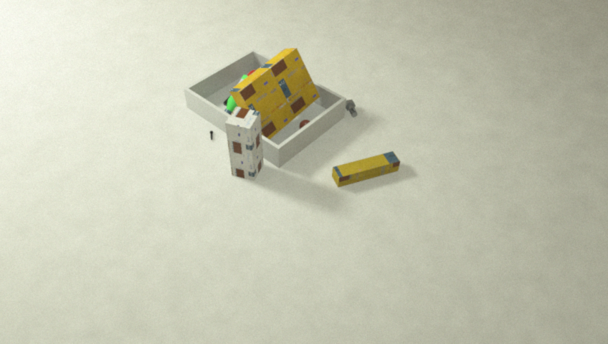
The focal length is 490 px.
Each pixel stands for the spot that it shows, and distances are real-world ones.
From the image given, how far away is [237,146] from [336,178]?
27.9 centimetres

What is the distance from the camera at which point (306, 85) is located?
1475 millimetres

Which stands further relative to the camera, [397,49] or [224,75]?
[397,49]

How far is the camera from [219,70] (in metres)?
1.581

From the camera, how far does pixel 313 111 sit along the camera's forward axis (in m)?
1.560

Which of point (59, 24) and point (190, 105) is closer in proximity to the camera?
point (190, 105)

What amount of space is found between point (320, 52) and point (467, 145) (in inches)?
25.32

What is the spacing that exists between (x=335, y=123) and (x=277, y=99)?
8.16 inches

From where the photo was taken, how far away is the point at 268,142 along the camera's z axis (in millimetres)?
1353

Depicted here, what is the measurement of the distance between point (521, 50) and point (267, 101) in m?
1.036

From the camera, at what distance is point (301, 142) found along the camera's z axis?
1.414 meters

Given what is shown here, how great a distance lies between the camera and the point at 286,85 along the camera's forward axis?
1430mm

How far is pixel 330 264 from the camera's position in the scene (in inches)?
46.16

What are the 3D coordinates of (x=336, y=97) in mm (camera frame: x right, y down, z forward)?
(100, -227, 1506)

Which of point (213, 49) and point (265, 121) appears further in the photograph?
point (213, 49)

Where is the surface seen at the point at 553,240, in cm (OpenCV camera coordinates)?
(62.3, 17.1, 123.2)

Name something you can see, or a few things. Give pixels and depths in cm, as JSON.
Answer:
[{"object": "box", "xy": [277, 91], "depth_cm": 141.4}, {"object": "bolt", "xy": [350, 107], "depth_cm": 154.2}]

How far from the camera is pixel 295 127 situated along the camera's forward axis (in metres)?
1.507
